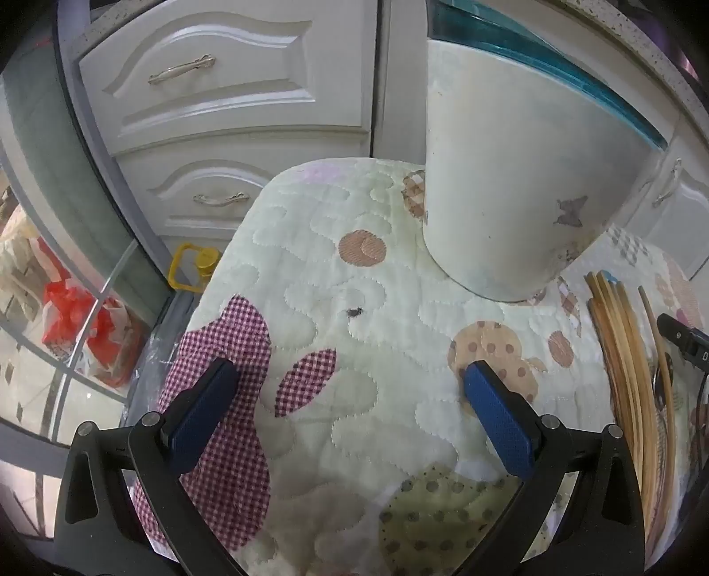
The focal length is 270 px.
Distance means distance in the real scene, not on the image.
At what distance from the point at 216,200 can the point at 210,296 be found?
321 mm

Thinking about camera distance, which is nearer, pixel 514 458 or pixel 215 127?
pixel 514 458

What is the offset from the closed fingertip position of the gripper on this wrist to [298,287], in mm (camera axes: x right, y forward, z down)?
(-25, 2, -36)

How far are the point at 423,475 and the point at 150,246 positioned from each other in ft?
2.14

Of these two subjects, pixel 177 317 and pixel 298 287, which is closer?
pixel 298 287

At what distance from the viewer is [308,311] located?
12.5 centimetres

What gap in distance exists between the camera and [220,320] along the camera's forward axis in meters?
0.12

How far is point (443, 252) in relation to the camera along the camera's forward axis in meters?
0.14

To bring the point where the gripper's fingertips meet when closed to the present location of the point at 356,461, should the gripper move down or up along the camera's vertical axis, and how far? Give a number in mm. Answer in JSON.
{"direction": "down", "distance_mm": 29}

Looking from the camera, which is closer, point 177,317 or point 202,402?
point 202,402

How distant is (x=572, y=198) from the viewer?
6.5 cm

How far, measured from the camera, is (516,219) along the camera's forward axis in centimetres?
8.7

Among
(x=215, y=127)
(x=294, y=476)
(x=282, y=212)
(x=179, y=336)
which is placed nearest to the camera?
(x=294, y=476)

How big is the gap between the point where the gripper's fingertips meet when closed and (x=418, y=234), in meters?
0.08

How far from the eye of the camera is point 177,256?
1.169 feet

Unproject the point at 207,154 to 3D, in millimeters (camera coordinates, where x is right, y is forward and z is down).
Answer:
(-200, 309, -189)

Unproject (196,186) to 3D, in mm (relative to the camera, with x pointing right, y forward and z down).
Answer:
(-244, 360, -163)

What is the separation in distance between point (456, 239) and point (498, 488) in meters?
0.11

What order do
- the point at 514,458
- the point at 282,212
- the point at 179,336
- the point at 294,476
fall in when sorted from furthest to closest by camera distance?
1. the point at 179,336
2. the point at 282,212
3. the point at 294,476
4. the point at 514,458

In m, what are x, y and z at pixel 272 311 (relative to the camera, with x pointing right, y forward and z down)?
(-0.037, 0.124, 0.010)

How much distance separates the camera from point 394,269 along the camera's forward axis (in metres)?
0.14

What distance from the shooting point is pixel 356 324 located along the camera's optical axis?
0.12m

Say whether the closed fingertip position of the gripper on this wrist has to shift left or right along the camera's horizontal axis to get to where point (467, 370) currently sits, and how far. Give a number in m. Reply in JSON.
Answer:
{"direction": "right", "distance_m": 0.051}

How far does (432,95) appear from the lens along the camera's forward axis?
8.7 centimetres

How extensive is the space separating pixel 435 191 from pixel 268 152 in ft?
0.88

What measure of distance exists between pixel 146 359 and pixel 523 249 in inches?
28.27
